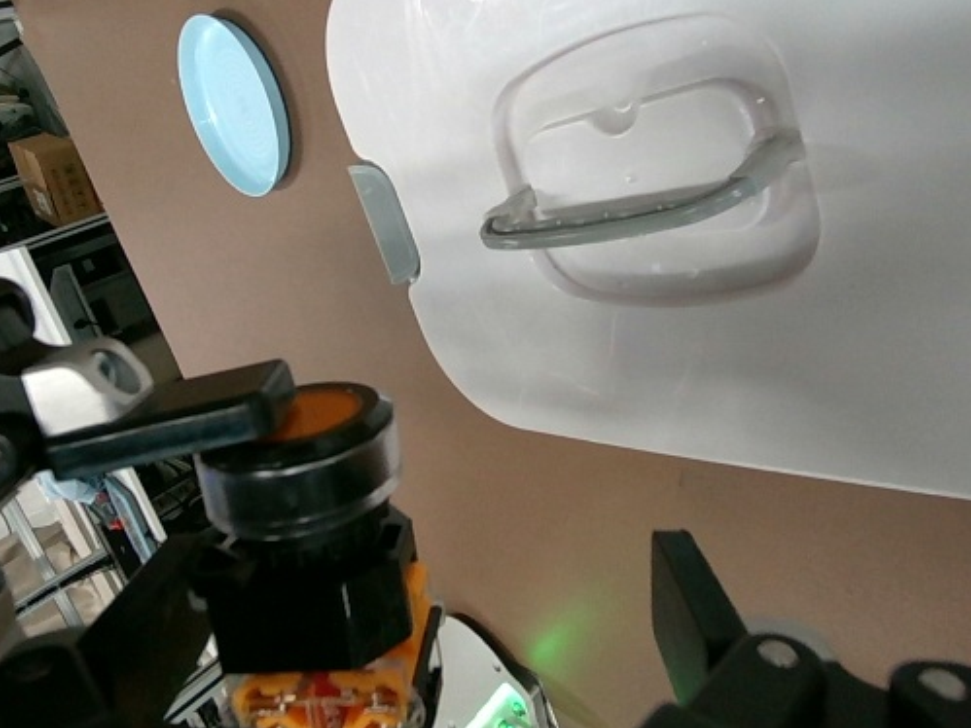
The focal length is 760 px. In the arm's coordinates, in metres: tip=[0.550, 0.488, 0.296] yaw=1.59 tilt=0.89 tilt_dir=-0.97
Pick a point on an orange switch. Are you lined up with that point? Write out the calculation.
Orange switch: pixel (312, 526)
Spot straight below the gripper: (429, 545)
Error right in the picture ≈ -0.011 m
Error up in the picture ≈ 0.015 m
Picture right, in the arm's axes = (cos(yaw), sin(yaw)) = (cos(1.59), sin(1.59)) = (-0.019, 1.000)
Picture up, in the arm's axes = (-sin(yaw), cos(yaw)) = (-1.000, -0.019)
Move = error right × picture right + error up × picture up = -0.011 × (-0.019, 1.000) + 0.015 × (-1.000, -0.019) = (-0.015, -0.011) m
New position = tip + move = (0.550, 0.488) + (-0.015, -0.011) = (0.535, 0.477) m
Length of the move = √((-0.015)² + (-0.011)²) = 0.019 m
Lined up (within 0.02 m)? 0.019 < 0.02, so yes
